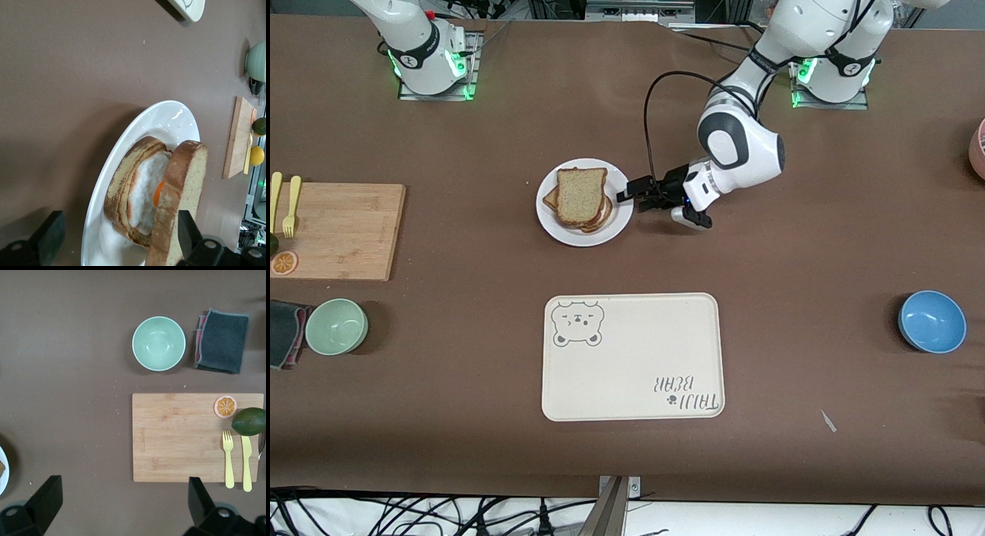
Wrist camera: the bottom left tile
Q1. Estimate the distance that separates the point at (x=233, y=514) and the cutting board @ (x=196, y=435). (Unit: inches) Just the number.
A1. 18.0

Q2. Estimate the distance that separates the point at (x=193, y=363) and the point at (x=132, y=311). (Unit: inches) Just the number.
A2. 7.8

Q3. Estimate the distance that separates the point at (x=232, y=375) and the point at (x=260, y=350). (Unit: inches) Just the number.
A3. 3.6

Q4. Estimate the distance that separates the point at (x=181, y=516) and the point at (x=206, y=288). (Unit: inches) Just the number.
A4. 23.7

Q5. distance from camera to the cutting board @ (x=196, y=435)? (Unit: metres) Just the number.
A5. 0.543

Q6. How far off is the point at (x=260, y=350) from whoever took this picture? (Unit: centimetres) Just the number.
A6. 51.6

